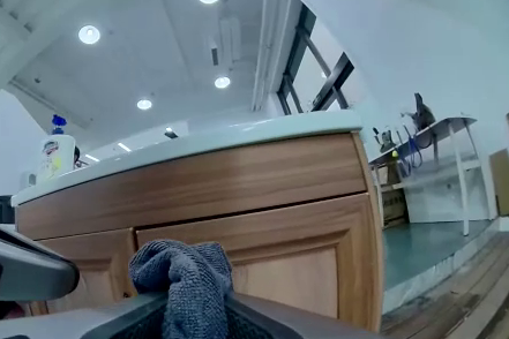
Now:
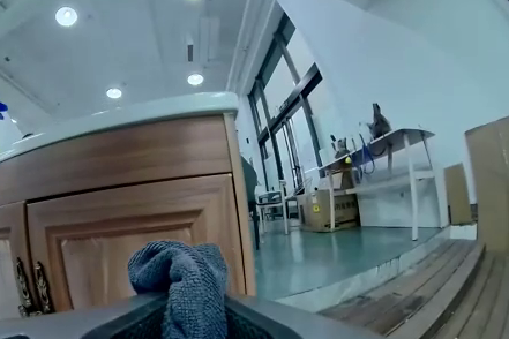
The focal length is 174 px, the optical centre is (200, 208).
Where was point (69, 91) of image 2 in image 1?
[101, 106]
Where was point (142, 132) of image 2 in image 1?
[279, 149]
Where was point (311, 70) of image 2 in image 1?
[340, 61]
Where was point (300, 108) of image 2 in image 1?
[334, 101]
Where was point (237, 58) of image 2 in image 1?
[262, 56]
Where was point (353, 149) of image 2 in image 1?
[399, 142]
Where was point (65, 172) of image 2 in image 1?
[191, 193]
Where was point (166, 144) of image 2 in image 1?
[307, 163]
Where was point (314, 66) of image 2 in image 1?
[343, 56]
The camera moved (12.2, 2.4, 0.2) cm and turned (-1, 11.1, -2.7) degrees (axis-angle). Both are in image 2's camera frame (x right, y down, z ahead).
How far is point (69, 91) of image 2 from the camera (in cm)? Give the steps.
In image 1: (101, 106)
Lens distortion: too large to triangulate
Depth ~ 455.1 cm
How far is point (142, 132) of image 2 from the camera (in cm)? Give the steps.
In image 1: (279, 149)
Lens distortion: too large to triangulate
Depth ~ 18.7 cm
